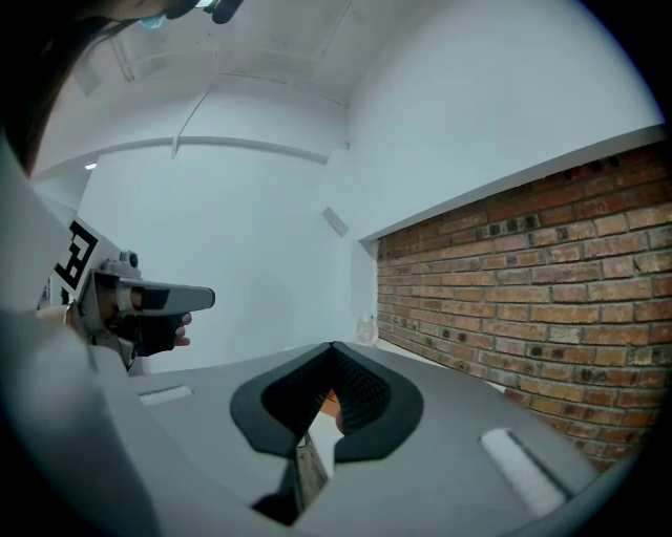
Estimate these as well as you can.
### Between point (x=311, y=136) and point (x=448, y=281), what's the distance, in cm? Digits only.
145.1

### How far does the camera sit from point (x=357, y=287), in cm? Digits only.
103.6

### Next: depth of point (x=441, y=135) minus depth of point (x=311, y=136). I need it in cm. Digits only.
-65.8

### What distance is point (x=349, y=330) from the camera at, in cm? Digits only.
98.5

